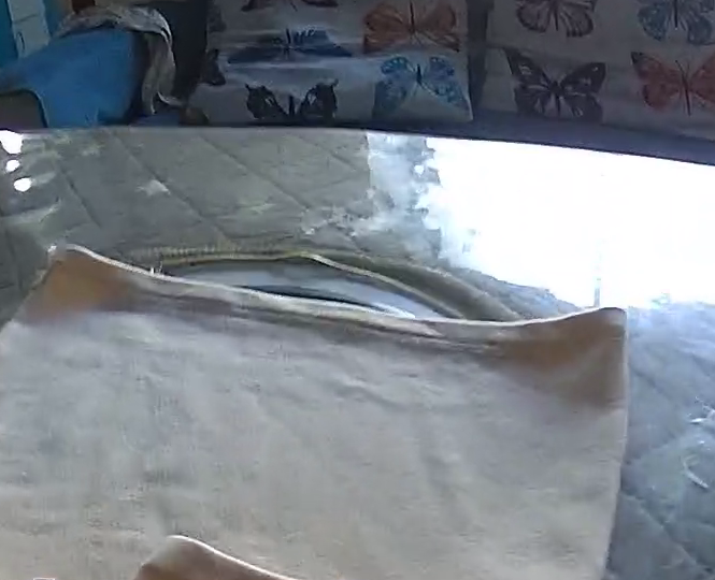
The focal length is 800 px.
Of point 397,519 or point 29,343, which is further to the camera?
point 29,343

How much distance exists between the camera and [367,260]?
0.426 metres

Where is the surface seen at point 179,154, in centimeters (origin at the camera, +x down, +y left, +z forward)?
(-10.4, 13.1, 58.8)

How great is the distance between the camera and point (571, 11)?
5.333 ft

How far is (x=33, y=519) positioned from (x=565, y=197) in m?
0.366

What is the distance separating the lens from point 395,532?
0.850 ft

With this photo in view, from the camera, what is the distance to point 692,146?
5.174ft

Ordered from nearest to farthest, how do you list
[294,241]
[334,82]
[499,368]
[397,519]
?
[397,519], [499,368], [294,241], [334,82]

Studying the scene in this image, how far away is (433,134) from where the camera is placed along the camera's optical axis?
5.223ft

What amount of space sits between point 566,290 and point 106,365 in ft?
0.739

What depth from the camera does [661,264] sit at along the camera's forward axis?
41.7 cm

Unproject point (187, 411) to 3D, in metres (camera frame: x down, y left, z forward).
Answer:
(0.049, 0.069, 0.317)

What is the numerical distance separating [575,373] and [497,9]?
1540 millimetres

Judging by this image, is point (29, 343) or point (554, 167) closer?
point (29, 343)

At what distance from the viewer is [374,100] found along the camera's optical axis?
1632 millimetres

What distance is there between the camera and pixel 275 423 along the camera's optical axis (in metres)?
0.310

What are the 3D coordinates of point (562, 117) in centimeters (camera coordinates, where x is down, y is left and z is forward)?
(-37.6, -44.9, 166.7)

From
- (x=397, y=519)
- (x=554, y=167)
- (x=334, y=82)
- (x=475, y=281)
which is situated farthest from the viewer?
(x=334, y=82)

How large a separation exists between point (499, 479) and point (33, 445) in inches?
7.21

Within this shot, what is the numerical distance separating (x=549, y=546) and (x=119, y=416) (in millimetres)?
179

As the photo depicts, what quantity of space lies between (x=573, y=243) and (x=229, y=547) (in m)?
0.272

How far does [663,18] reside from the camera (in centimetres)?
156.8

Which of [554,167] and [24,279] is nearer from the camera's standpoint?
[24,279]
